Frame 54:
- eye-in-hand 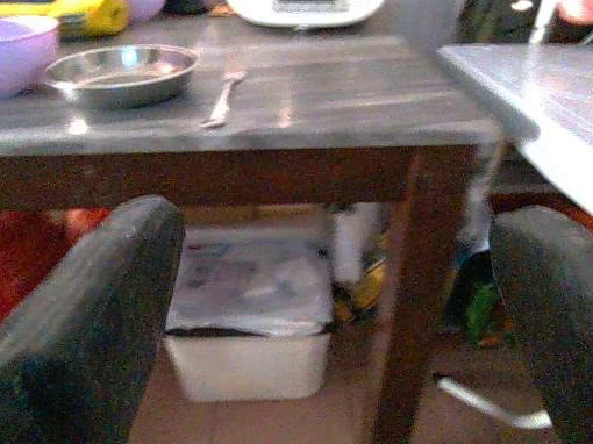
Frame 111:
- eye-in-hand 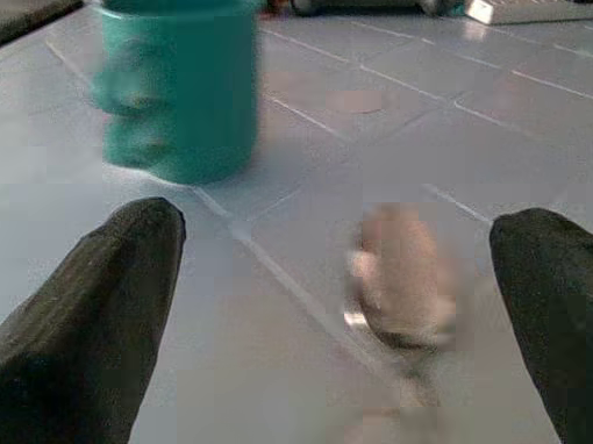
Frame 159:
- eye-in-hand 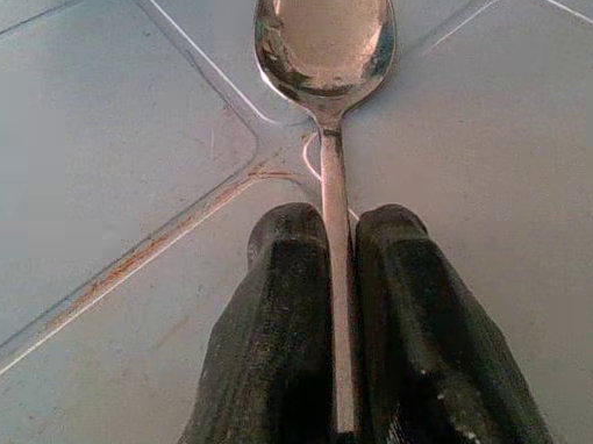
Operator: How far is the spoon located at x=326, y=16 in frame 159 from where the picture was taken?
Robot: The depth is 13.5cm.
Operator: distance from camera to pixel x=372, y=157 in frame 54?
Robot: Roughly 45.9cm.
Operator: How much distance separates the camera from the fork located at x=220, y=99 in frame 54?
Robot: It's about 46.9cm away.
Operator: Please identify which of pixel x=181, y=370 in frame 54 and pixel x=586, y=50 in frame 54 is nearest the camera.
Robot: Pixel x=586, y=50 in frame 54 is nearer.
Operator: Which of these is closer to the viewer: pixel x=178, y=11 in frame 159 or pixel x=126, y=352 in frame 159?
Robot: The closer one is pixel x=126, y=352 in frame 159.
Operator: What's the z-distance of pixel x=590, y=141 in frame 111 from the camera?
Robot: Roughly 31.2cm from the viewpoint.
